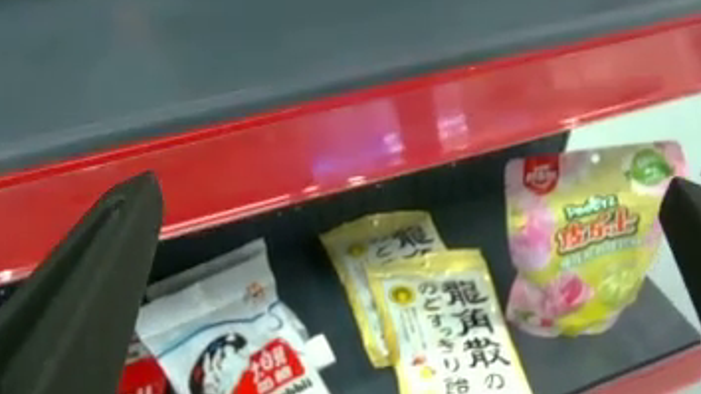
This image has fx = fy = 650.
camera depth of the spot at pixel (636, 276) (centimeters): 63.8
measured depth of the spot at pixel (519, 319) (centimeters): 66.4
true distance the spot at pixel (636, 276) to the spot at pixel (519, 319) (centimeters): 12.3
closer to viewer the spot at pixel (240, 143) vs the spot at pixel (426, 331): spot at pixel (240, 143)
farthest of the spot at pixel (115, 171) and the spot at pixel (181, 268): spot at pixel (181, 268)
